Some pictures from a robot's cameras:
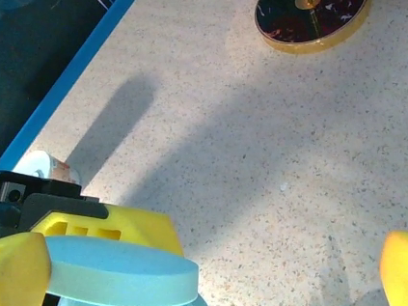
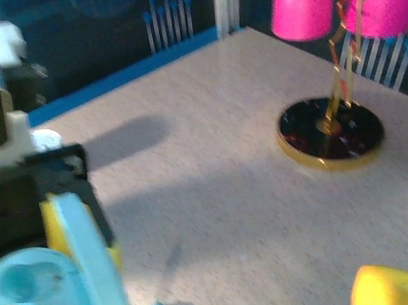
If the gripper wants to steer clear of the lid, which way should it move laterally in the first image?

right

